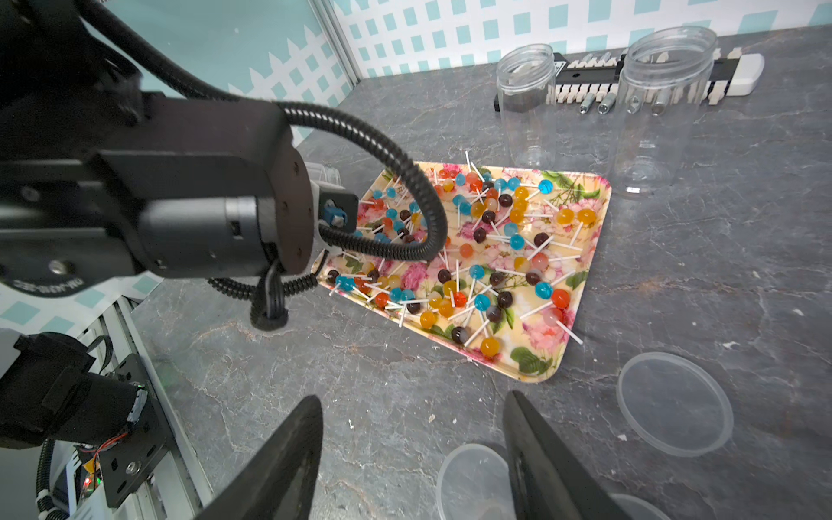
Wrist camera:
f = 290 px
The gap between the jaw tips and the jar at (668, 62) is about 29.8 cm.
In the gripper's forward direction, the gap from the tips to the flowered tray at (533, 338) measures 12.5 cm.
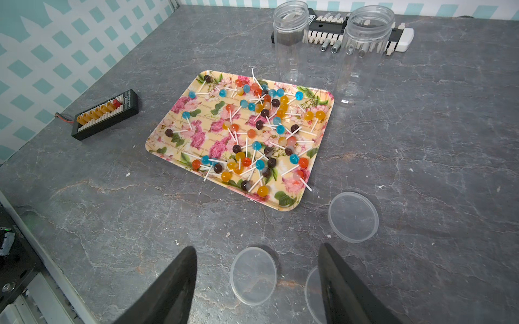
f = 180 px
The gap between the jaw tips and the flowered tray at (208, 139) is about 26.4 cm.
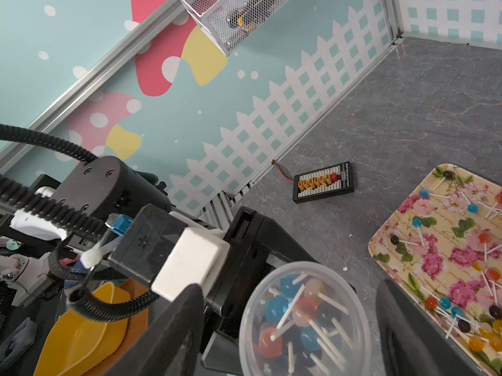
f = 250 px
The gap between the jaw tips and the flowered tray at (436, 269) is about 38.2 cm.
